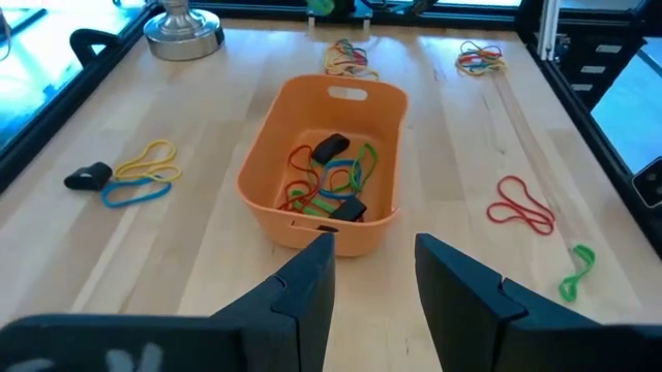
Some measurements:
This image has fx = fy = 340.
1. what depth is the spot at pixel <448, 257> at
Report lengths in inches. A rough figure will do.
3 in
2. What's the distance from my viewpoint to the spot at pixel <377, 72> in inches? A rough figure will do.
21 in
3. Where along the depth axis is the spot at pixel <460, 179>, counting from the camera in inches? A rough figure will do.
16 in
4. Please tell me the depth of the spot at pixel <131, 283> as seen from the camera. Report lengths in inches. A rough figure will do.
12 in
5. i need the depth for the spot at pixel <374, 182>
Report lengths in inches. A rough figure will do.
15 in
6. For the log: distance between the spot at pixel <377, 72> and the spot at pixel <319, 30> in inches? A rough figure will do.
7 in
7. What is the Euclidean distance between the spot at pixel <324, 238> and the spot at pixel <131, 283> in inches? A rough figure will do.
11 in
